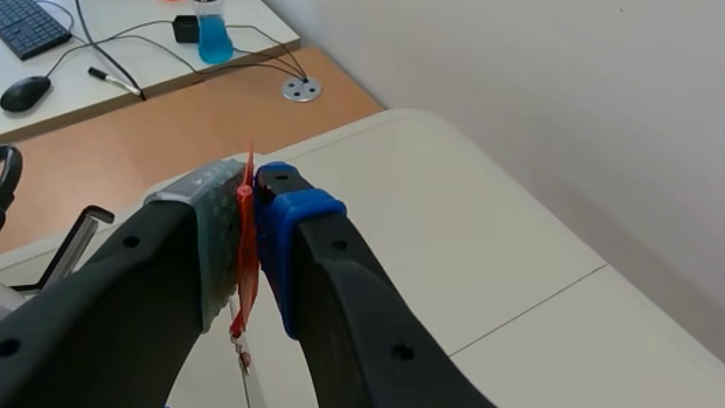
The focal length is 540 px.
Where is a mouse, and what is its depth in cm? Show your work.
Pixel: (23, 95)
Edges: (8, 110), (41, 77)
Size in pixels = sqrt((41 - 8)**2 + (110 - 77)**2) = 47 px
Physical size ~ 8.6 cm
Distance from the camera = focal length * physical size / size in pixels = 540 * 8.6 / 47 = 98.8 cm
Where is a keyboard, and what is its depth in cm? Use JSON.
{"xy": [11, 13], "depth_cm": 117.7}
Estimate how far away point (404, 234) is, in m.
0.497
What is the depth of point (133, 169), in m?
0.863
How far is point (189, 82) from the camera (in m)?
1.030
